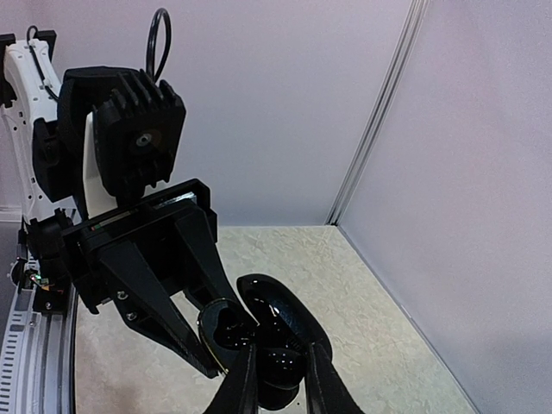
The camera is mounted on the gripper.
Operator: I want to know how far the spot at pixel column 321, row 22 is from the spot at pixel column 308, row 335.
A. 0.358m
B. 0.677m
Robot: B
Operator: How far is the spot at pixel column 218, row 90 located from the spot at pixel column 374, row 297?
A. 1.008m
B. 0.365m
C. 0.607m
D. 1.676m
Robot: C
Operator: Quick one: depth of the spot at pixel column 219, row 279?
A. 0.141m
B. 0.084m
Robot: A
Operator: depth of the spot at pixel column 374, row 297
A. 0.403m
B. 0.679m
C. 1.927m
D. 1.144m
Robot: B
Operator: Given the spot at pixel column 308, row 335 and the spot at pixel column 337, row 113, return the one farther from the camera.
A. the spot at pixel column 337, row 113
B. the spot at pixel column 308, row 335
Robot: A
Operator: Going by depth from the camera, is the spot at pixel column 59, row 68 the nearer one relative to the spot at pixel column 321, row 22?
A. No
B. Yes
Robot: B
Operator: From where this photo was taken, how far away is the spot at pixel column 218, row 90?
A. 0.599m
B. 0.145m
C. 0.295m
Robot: A
